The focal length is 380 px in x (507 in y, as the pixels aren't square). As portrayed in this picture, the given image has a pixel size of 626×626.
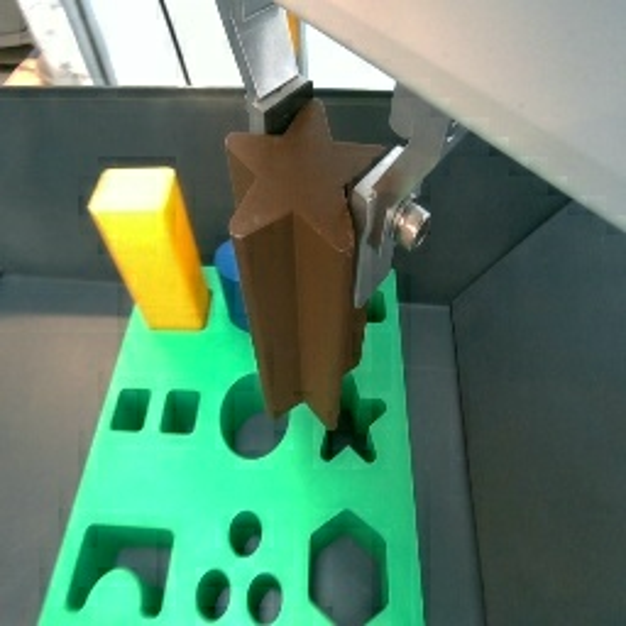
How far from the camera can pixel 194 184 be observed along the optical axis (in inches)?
14.02

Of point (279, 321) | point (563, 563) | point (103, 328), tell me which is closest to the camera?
point (279, 321)

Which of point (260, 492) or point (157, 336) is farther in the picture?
point (157, 336)

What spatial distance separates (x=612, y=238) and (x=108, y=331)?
43.8 cm

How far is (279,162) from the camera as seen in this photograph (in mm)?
140

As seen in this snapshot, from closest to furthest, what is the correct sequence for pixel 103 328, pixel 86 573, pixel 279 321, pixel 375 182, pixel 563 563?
pixel 375 182 → pixel 279 321 → pixel 563 563 → pixel 86 573 → pixel 103 328

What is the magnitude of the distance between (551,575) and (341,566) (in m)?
0.134

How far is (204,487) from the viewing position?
260 mm

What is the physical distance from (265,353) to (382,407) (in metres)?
0.155

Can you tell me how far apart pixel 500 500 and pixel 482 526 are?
20 millimetres

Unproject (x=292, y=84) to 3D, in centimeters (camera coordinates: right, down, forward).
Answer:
(-0.6, -6.9, 15.3)

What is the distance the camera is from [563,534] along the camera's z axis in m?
0.235

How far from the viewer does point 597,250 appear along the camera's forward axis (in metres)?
0.274

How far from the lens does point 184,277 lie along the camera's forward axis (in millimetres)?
284

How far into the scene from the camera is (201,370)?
0.991ft

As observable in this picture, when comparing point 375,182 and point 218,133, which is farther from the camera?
point 218,133

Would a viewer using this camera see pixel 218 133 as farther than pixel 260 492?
Yes

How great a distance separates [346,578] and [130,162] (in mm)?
322

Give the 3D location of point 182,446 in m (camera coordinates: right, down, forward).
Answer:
(-0.089, 0.072, 0.274)

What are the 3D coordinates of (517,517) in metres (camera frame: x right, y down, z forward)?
(0.145, 0.105, 0.260)

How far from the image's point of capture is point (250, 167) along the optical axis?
141mm

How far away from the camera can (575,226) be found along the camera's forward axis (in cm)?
29.3

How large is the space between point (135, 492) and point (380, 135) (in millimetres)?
272
